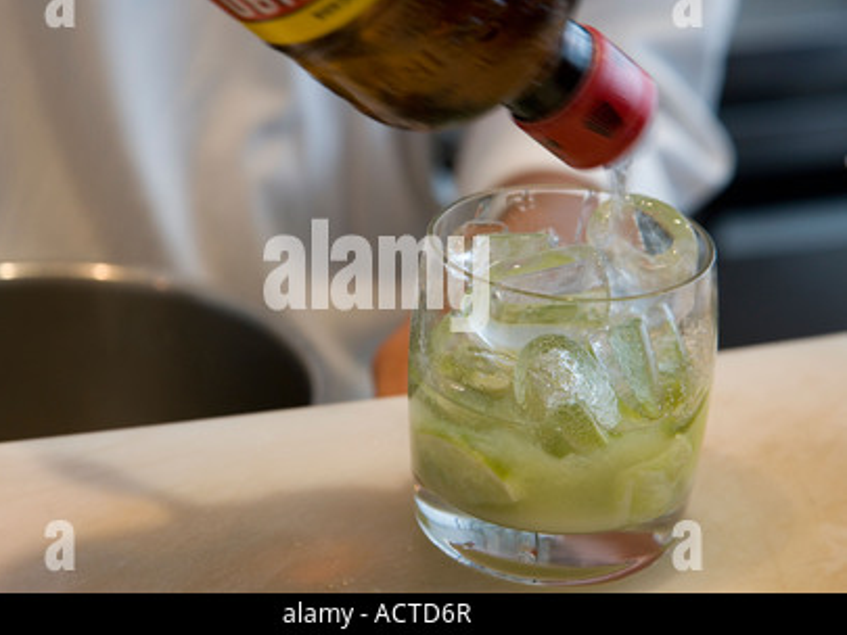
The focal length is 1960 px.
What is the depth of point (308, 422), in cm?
63.3
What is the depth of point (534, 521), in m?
0.545
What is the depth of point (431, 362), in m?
0.557
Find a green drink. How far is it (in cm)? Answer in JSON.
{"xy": [561, 383], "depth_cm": 53.0}
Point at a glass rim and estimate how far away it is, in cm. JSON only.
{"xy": [569, 297], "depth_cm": 52.5}
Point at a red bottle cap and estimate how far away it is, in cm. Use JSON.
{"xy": [599, 111], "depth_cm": 51.0}
